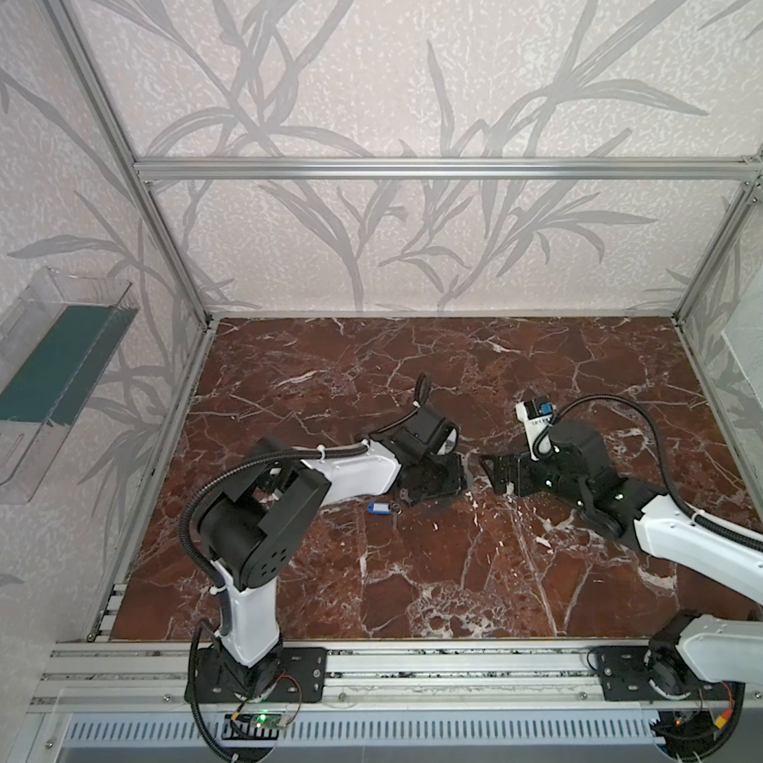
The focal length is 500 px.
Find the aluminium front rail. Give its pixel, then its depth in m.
(74, 675), 0.764 m
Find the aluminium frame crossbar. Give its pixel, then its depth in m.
(723, 170), 0.973 m
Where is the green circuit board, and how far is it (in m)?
(256, 720), 0.717 m
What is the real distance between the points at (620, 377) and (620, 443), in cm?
17.5
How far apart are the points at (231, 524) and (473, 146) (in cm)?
78.9
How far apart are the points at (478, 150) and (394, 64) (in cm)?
21.6
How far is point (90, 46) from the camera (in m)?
0.820
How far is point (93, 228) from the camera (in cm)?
88.4
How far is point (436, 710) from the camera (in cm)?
72.8
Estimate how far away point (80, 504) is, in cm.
84.6
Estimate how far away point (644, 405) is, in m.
1.080
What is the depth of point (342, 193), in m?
1.034
